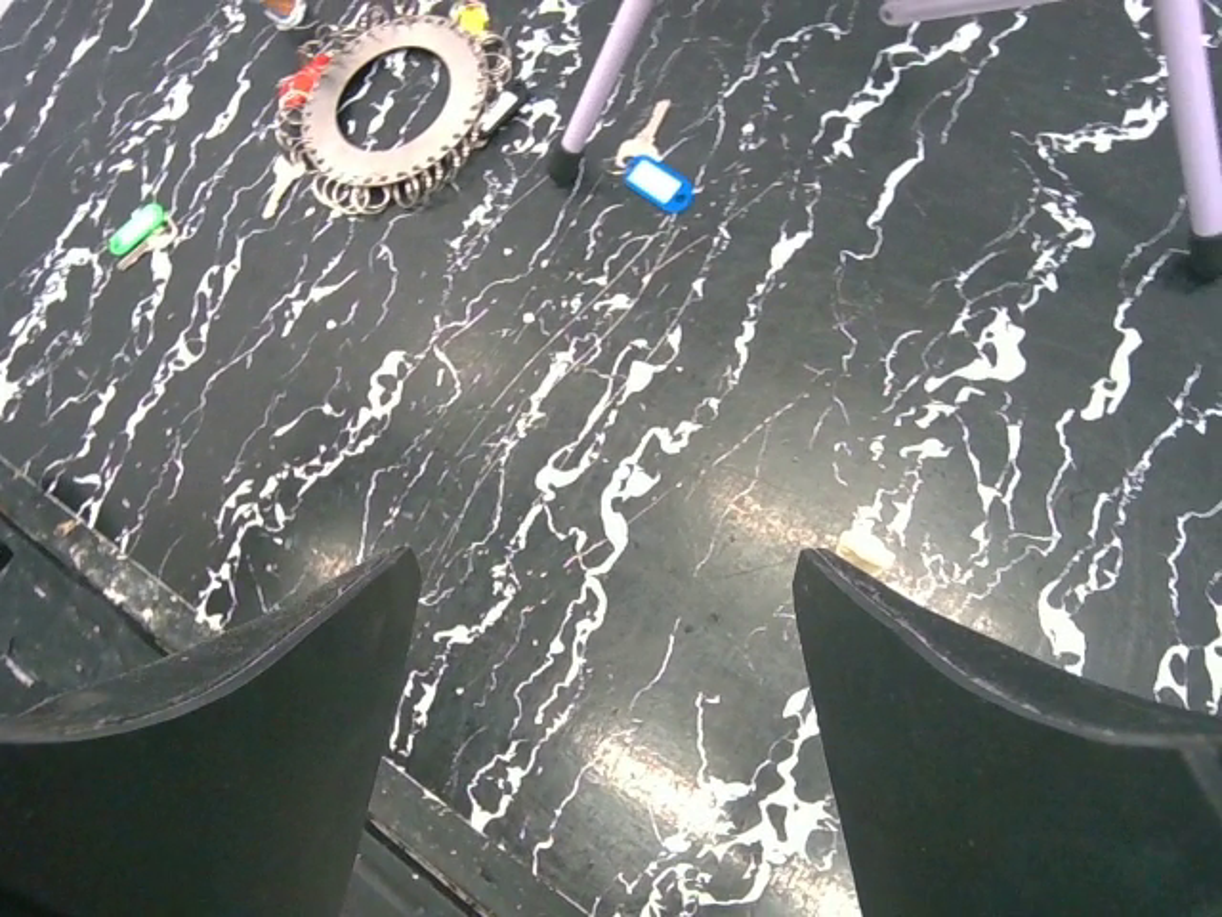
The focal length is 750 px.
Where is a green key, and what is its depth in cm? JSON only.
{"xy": [149, 218], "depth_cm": 54.3}
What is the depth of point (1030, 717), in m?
0.067
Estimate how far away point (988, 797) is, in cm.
7.4
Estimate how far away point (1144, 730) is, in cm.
5.9
